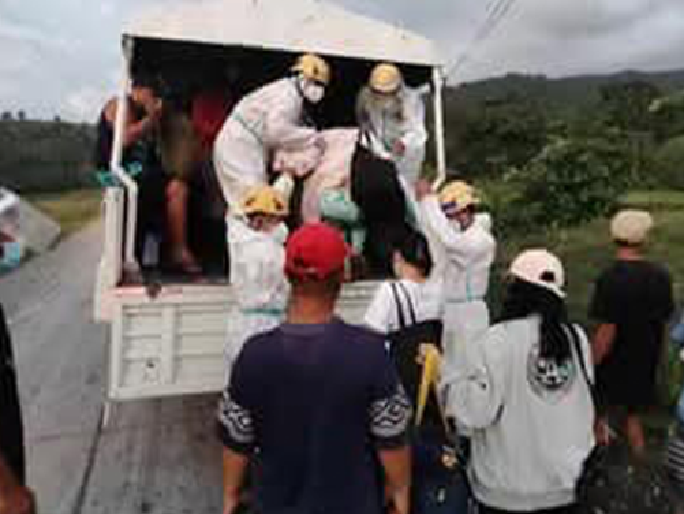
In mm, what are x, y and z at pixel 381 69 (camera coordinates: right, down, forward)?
(249, -1177, 3497)

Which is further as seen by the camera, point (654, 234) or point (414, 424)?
point (654, 234)

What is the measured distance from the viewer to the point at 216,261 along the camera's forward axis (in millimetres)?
4658

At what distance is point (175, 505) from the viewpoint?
3.16 metres

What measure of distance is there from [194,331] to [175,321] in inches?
4.8

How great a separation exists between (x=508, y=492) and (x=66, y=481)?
2.83m

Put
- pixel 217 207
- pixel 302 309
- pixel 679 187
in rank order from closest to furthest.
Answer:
pixel 302 309 → pixel 217 207 → pixel 679 187

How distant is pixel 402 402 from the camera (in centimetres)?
150

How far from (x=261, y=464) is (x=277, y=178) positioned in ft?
7.48

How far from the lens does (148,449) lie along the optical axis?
387cm

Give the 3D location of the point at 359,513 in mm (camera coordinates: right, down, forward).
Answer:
(48, 694, 1514)

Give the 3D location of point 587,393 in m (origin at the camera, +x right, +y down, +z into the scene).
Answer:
(0.79, 0.44, 1.77)

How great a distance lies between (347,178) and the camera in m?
3.45

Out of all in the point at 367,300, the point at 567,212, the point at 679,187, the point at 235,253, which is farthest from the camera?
the point at 679,187

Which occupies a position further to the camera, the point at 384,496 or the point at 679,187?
the point at 679,187

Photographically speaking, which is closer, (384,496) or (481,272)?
(384,496)

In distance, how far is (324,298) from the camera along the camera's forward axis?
145 cm

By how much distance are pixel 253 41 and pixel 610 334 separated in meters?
2.66

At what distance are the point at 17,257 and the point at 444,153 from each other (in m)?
2.96

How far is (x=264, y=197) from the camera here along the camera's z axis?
104 inches

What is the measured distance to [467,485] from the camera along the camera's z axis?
1831 millimetres

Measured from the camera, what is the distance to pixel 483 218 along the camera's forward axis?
312 cm

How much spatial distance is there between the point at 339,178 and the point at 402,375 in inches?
64.6
